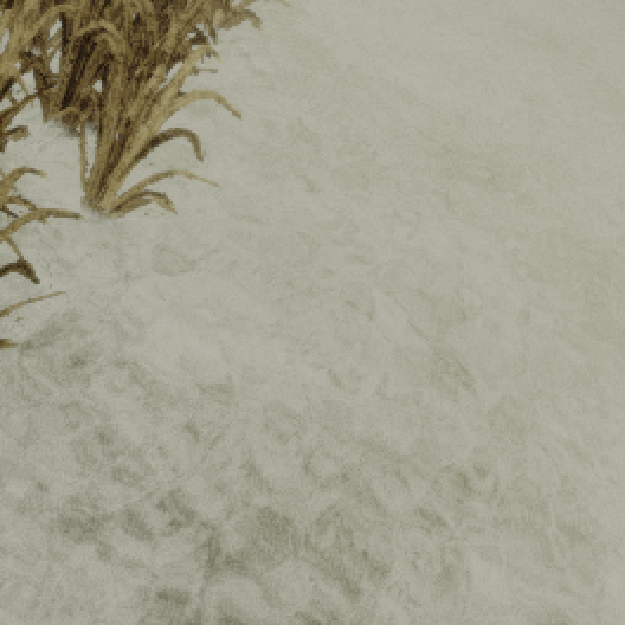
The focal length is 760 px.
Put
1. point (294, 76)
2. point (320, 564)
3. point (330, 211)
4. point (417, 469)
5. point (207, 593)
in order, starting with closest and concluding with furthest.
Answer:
point (207, 593)
point (320, 564)
point (417, 469)
point (330, 211)
point (294, 76)

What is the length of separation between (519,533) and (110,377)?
2.74 metres

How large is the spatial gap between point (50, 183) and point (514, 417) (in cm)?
367

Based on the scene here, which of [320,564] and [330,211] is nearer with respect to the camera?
[320,564]

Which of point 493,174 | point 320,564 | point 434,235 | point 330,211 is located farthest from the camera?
point 493,174

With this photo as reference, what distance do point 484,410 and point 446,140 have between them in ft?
12.5

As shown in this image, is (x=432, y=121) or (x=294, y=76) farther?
(x=432, y=121)

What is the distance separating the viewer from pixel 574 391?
634 cm

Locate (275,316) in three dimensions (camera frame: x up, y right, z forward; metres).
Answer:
(-0.01, -0.27, 5.12)

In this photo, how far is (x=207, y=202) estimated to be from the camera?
5.56 meters

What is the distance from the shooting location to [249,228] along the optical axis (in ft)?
18.4

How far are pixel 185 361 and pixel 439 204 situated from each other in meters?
3.71

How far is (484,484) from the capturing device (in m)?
5.08

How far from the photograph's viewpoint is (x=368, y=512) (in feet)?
14.5

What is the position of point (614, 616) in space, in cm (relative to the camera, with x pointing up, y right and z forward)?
(-184, 181, 489)

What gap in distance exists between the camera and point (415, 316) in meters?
5.94

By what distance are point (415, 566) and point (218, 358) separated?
63.9 inches

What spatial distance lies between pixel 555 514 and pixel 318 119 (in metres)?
4.09

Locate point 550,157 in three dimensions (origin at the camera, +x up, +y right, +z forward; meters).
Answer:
(1.92, 2.87, 9.56)

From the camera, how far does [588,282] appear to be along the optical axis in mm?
7766

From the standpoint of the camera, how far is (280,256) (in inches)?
219

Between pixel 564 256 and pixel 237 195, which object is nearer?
pixel 237 195

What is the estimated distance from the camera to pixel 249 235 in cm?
556
